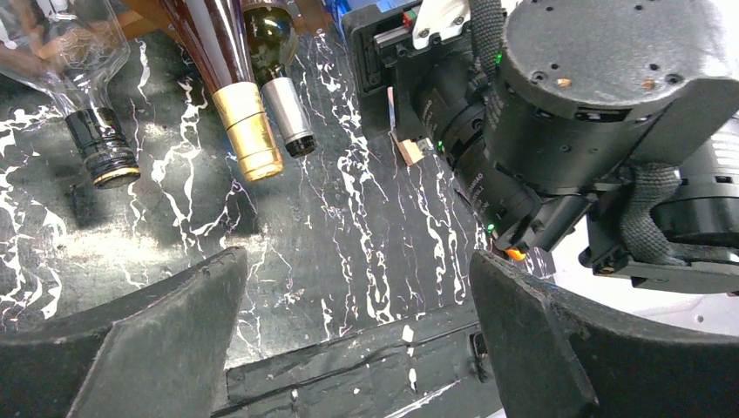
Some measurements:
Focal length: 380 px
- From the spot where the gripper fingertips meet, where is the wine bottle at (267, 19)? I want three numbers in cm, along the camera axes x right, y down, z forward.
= [-8.0, -18.6, 17.7]
